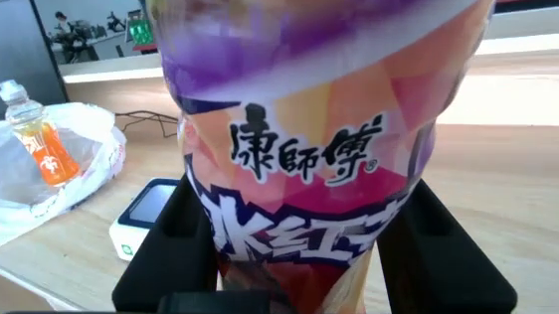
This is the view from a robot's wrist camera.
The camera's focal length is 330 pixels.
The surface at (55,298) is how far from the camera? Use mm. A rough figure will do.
454 mm

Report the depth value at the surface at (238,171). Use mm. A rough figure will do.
66 mm

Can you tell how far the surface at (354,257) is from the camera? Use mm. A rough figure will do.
84 mm

